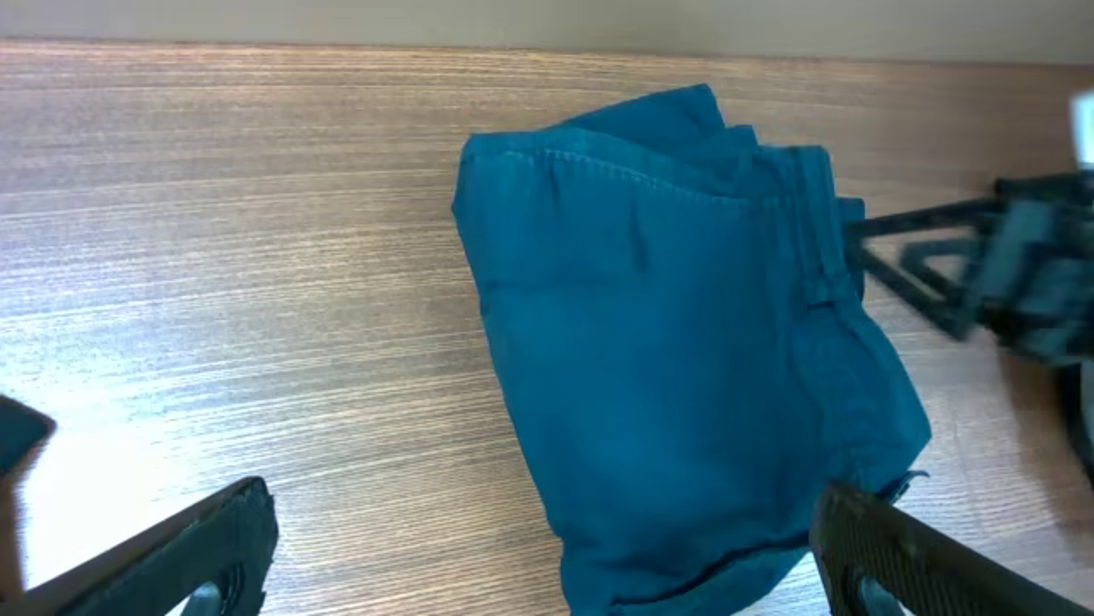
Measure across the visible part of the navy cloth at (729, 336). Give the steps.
Actual span ≈ 22.5 cm
Opposite edges: (506, 402), (861, 298)
Apparent span = √((861 − 506)² + (402 − 298)²) = 370 px
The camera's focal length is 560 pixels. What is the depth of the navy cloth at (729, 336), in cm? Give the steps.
Depth = focal length × actual span / apparent span = 560 × 22.5 / 370 = 34.1 cm
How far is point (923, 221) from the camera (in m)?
0.256
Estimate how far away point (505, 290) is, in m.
0.309
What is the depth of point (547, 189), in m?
0.314
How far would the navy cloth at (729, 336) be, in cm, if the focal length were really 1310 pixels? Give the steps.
Depth = focal length × actual span / apparent span = 1310 × 22.5 / 370 = 79.7 cm
